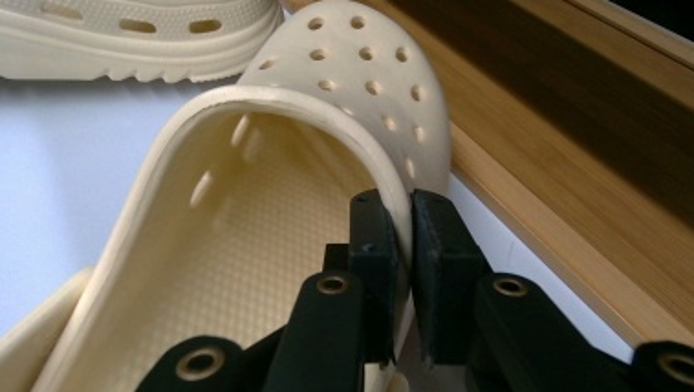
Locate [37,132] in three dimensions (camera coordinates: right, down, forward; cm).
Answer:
(-18.4, -3.8, 23.9)

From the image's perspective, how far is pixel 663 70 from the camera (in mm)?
273

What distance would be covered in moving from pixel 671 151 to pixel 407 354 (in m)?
0.201

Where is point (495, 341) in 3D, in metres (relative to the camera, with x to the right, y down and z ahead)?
(0.024, 0.023, 0.062)

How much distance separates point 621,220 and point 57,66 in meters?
0.323

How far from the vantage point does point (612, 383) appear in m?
0.049

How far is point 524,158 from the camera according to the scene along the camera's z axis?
0.223 m

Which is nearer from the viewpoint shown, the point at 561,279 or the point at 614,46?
the point at 561,279

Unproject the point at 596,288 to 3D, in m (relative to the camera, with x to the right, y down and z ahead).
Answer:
(0.112, 0.042, 0.174)

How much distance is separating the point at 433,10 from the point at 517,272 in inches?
8.90

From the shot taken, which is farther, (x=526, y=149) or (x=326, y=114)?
(x=526, y=149)

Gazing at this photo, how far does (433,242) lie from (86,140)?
0.233 metres

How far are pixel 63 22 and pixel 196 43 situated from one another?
67 mm

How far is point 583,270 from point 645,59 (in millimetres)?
199

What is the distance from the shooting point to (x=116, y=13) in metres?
0.217

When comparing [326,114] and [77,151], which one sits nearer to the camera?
[326,114]

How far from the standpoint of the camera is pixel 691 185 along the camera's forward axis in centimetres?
21.3

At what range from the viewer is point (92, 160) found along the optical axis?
226 mm

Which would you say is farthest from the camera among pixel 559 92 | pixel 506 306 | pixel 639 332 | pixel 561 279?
pixel 559 92

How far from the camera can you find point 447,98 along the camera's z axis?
25.3 cm

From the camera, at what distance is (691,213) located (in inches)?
7.96

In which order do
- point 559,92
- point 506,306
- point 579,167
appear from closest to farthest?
1. point 506,306
2. point 579,167
3. point 559,92

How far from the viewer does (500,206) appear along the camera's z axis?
20.2 centimetres
